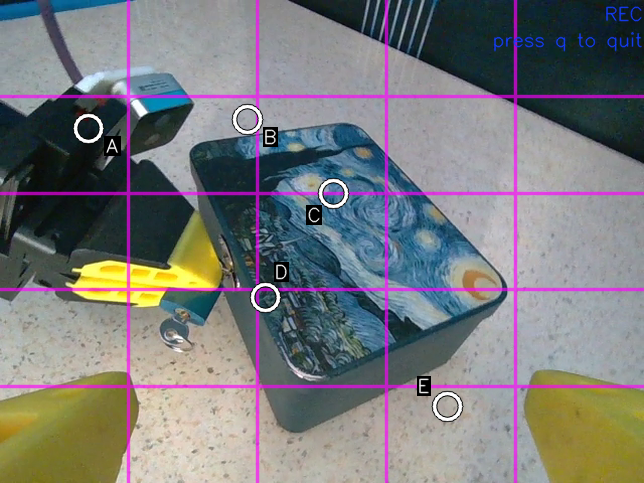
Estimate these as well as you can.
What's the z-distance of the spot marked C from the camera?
About 24.2 cm from the camera.
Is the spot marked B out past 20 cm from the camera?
yep
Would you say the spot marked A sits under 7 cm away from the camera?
nope
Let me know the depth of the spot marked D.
About 18.6 cm.
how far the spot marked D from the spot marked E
13.8 cm
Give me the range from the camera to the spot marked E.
I'd say 24.0 cm.
